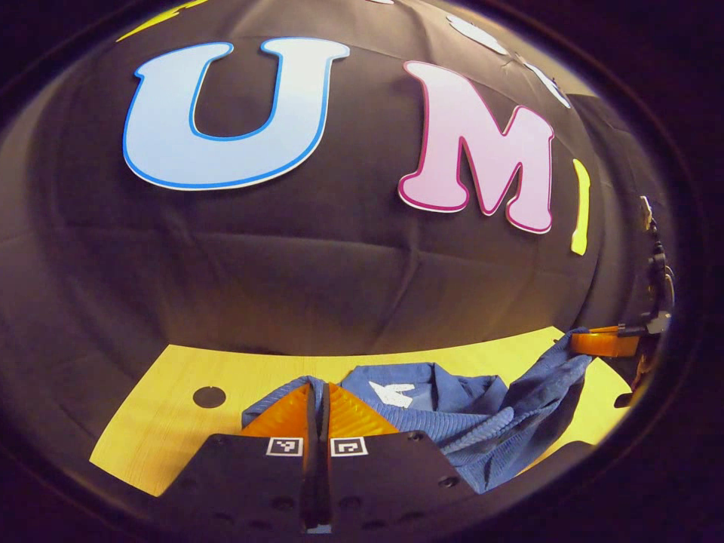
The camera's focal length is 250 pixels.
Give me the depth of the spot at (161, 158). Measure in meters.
Looks like 0.199 meters.
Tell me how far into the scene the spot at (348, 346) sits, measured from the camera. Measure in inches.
Estimated at 17.6 inches.
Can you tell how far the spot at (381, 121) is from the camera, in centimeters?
I'd say 26.7 centimeters.
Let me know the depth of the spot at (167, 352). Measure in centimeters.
It's roughly 34.3 centimeters from the lens.
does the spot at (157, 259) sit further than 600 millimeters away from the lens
no
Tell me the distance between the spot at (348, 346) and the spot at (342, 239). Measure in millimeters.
Just about 243 millimeters.
